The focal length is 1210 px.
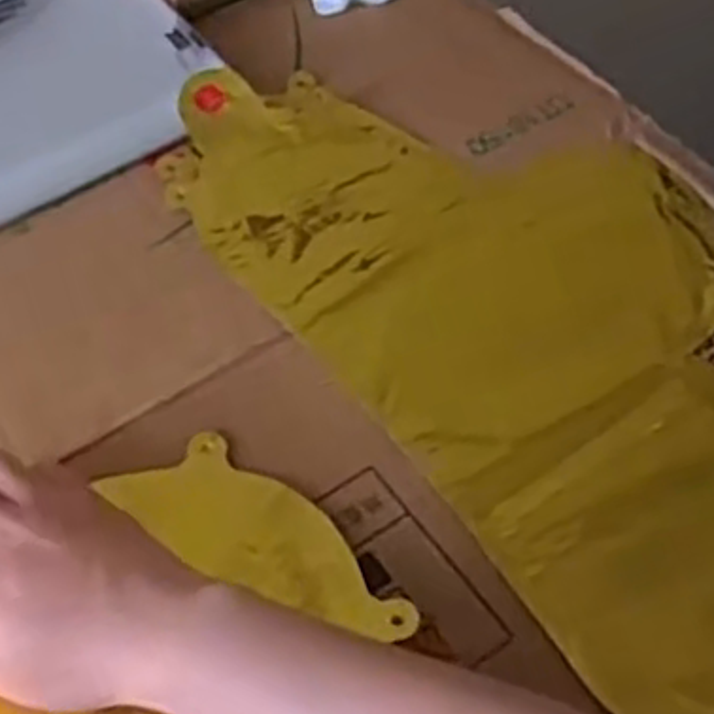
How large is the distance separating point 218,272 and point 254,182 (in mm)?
62

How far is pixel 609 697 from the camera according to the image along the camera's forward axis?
1.528 ft

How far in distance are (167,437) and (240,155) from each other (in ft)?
0.552

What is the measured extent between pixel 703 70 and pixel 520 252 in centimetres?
102.9

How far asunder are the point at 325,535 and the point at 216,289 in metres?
0.137

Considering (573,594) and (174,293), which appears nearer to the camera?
(573,594)

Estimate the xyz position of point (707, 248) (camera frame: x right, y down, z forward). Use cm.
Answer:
(16.8, -5.3, 59.7)

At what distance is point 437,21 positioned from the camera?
0.681 meters

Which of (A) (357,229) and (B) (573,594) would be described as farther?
(A) (357,229)

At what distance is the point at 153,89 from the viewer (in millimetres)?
625

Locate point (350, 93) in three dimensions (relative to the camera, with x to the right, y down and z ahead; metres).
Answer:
(-0.004, -0.145, 0.663)

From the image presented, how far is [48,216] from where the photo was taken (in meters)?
0.586

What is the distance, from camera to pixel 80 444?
1.665 ft

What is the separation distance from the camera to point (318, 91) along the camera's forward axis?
631 millimetres

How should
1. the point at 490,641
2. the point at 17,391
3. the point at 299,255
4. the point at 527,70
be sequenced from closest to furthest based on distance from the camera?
the point at 490,641
the point at 17,391
the point at 299,255
the point at 527,70

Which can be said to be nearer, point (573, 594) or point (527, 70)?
point (573, 594)

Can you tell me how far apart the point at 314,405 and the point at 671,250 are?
0.197 meters

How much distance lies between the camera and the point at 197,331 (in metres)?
0.545

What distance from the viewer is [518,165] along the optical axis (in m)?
0.616

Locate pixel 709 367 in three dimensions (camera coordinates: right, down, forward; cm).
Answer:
(15.7, 0.4, 55.5)

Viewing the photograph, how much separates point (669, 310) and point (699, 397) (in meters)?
0.053

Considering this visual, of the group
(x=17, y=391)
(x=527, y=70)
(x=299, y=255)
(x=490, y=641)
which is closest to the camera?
(x=490, y=641)

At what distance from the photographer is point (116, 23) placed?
65.3 cm
